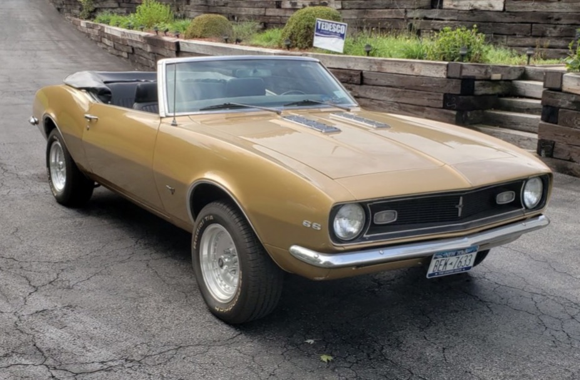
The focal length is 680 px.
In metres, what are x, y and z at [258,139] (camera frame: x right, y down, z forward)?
(-0.19, -0.30, 4.09)

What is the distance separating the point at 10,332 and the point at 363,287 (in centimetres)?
222

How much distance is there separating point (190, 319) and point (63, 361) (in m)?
0.79

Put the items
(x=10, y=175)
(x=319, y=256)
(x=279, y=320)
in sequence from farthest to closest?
(x=10, y=175)
(x=279, y=320)
(x=319, y=256)

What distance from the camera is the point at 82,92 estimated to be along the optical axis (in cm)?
597

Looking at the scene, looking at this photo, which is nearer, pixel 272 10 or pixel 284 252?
pixel 284 252

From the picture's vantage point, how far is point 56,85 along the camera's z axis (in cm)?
654

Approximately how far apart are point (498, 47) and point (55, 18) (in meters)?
21.4

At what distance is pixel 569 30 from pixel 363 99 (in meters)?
3.46

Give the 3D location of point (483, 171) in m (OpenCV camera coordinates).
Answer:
(1.09, -0.10, 3.82)

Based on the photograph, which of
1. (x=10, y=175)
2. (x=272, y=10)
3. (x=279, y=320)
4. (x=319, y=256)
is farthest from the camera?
(x=272, y=10)

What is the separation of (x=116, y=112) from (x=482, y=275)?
299cm

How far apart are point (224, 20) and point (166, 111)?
492 inches

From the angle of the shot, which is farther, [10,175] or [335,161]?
[10,175]

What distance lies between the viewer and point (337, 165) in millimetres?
3652

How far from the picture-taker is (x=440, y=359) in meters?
3.63

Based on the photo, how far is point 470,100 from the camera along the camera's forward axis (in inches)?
360

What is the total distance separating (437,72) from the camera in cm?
923

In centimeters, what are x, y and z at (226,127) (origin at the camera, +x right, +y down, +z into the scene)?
(-41, -40, 443)

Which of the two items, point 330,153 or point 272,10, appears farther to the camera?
point 272,10

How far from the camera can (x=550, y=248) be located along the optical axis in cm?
543

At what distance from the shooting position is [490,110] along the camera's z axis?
9.27 metres

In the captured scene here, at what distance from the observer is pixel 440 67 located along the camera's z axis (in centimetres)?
918
